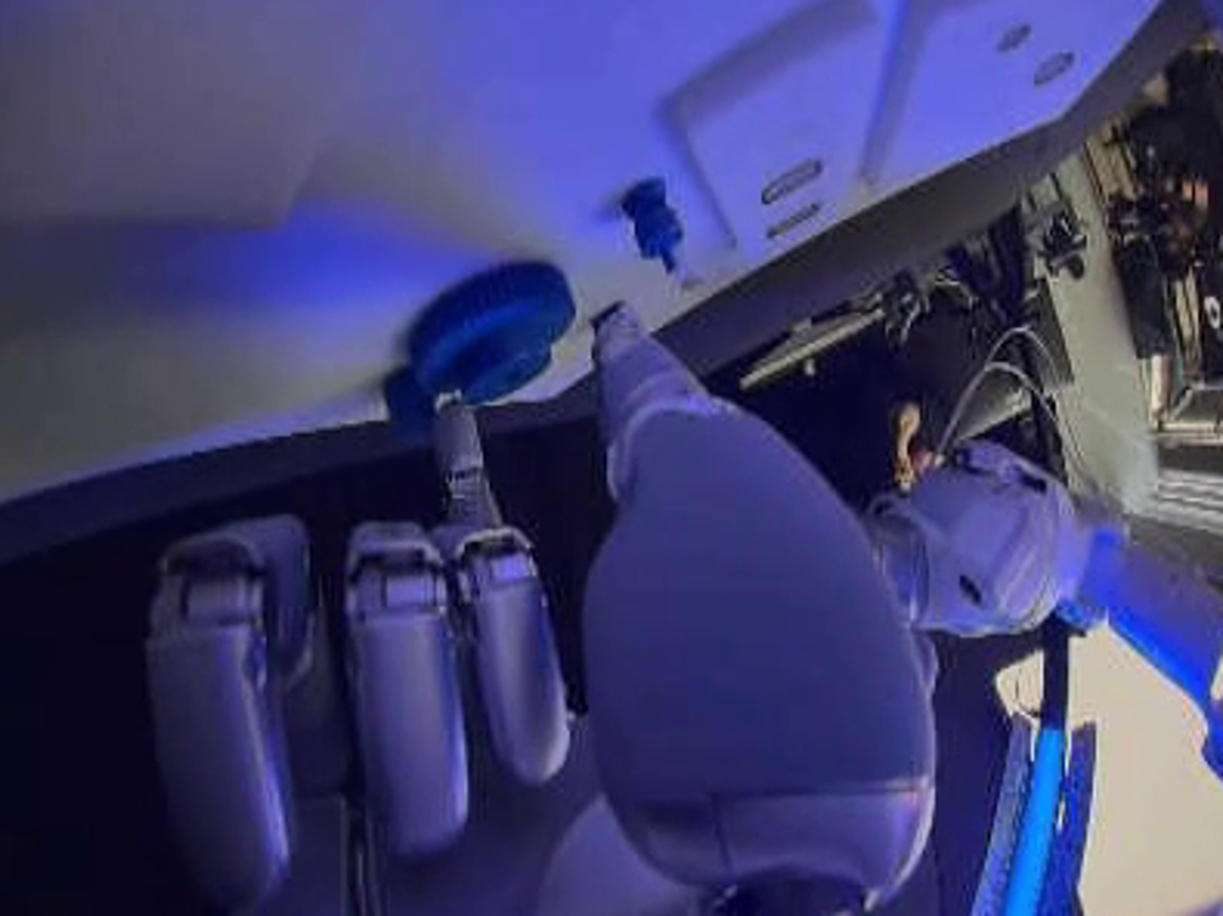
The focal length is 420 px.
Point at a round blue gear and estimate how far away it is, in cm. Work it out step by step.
Pixel: (487, 335)
Endpoints: (415, 373), (570, 295)
Apparent span = sqrt((570 - 415)^2 + (373 - 295)^2) = 174 px
True span: about 5.6 cm
Distance = focal length * true span / apparent span = 420 * 5.6 / 174 = 13.5 cm
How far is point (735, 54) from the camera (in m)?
0.07
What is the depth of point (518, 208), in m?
0.10
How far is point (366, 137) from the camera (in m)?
0.06
